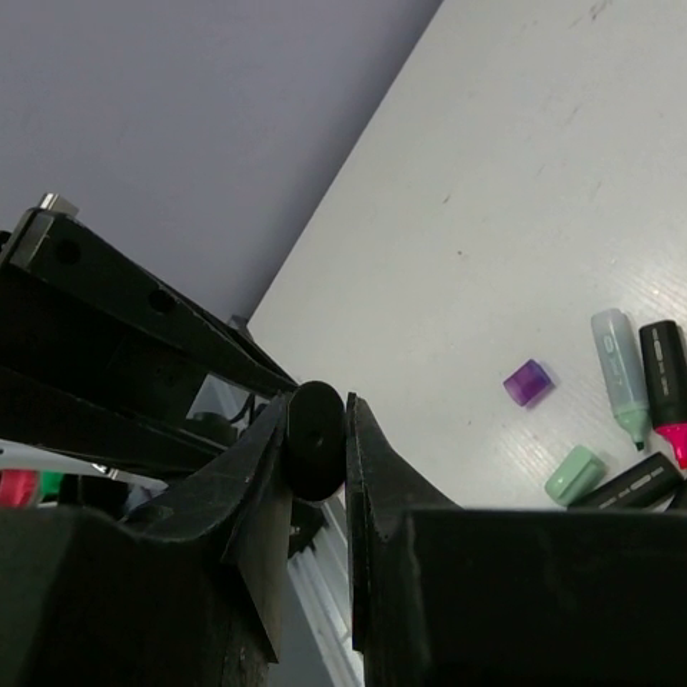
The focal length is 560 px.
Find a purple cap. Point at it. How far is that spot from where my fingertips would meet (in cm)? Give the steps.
Where the fingertips would meet: pixel (320, 410), depth ≈ 14.9 cm
Purple cap: pixel (527, 382), depth ≈ 44.4 cm
Forward = object depth - fingertip depth = 44.4 - 14.9 = 29.5 cm
Right of the fingertips ≈ 15.3 cm
Down from the fingertips ≈ 1.5 cm
Total distance = √(forward² + right² + down²) = √(29.5² + 15.3² + 1.5²) = 33.3 cm
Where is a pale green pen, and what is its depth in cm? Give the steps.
Location: (617, 347)
Opposite edges: (607, 309), (642, 448)
Size in the image = √((642 - 607)² + (448 - 309)²) = 143 px
Physical size ≈ 10.2 cm
Depth = focal length · physical size / size in the image = 560 · 10.2 / 143 = 39.9 cm
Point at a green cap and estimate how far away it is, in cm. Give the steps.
Location: (581, 471)
Opposite edges: (552, 498), (595, 455)
Size in the image = √((595 - 552)² + (498 - 455)²) = 61 px
Physical size ≈ 4.2 cm
Depth = focal length · physical size / size in the image = 560 · 4.2 / 61 = 38.6 cm
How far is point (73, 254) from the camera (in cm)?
17.7
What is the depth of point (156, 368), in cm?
22.2
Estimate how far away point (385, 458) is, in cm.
10.0
